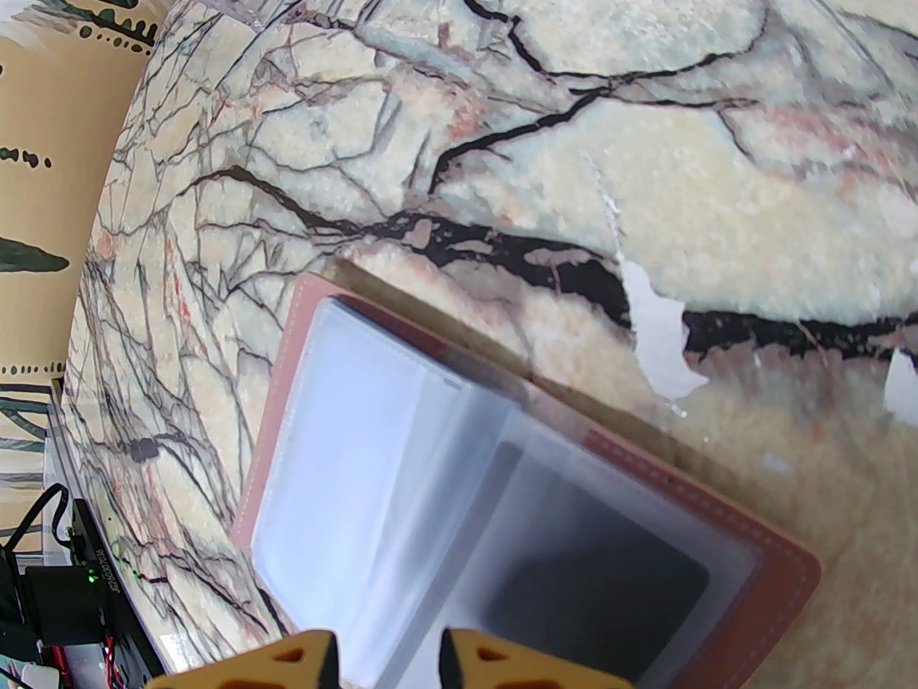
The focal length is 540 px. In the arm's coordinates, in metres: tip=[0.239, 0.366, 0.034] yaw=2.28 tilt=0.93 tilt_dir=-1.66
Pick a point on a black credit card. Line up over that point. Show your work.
Black credit card: at (594, 578)
Spot straight below the gripper: (475, 580)
Error right in the picture ≈ 0.027 m
Error up in the picture ≈ 0.004 m
Picture right, in the arm's axes = (cos(yaw), sin(yaw)) = (cos(2.28), sin(2.28)) = (-0.651, 0.759)
Picture up, in the arm's axes = (-sin(yaw), cos(yaw)) = (-0.759, -0.651)
Move = error right * picture right + error up * picture up = 0.027 * (-0.651, 0.759) + 0.004 * (-0.759, -0.651) = (-0.021, 0.018) m
New position = tip + move = (0.239, 0.366) + (-0.021, 0.018) = (0.218, 0.384) m
Distance to move = sqrt((-0.021)^2 + 0.018^2) = 0.028 m
Lined up already (within 0.02 m)? 0.028 >= 0.02, so no
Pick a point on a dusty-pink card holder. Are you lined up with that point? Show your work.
Dusty-pink card holder: at (762, 561)
Spot straight below the gripper: (475, 580)
Error right in the picture ≈ 0.060 m
Error up in the picture ≈ 0.008 m
Picture right, in the arm's axes = (cos(yaw), sin(yaw)) = (cos(2.28), sin(2.28)) = (-0.651, 0.759)
Picture up, in the arm's axes = (-sin(yaw), cos(yaw)) = (-0.759, -0.651)
Move = error right * picture right + error up * picture up = 0.060 * (-0.651, 0.759) + 0.008 * (-0.759, -0.651) = (-0.045, 0.040) m
New position = tip + move = (0.239, 0.366) + (-0.045, 0.040) = (0.194, 0.406) m
Distance to move = sqrt((-0.045)^2 + 0.040^2) = 0.060 m
Lined up (within 0.02 m)? 0.060 >= 0.02, so no
